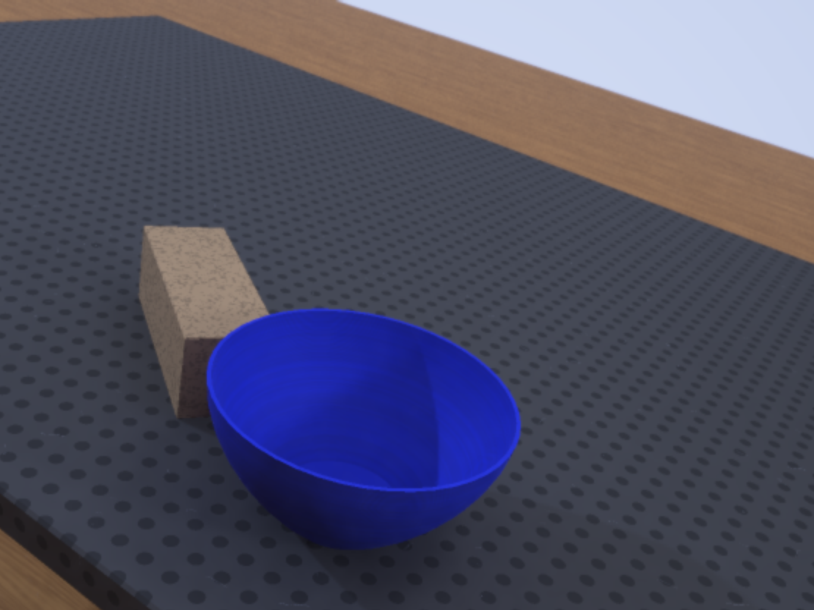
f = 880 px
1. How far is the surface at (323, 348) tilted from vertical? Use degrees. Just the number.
21
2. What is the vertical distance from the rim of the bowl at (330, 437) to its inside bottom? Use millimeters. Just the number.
79
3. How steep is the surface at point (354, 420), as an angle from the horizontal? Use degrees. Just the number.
51
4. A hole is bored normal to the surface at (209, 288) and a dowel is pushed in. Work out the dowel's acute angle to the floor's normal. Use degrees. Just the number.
0
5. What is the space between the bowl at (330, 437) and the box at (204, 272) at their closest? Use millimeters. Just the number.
16
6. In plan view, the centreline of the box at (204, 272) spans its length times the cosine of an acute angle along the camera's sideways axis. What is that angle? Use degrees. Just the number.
67
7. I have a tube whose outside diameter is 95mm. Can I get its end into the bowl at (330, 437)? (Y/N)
Y
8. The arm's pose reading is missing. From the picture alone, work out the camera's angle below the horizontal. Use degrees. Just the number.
26
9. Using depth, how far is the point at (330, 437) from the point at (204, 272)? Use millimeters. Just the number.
149
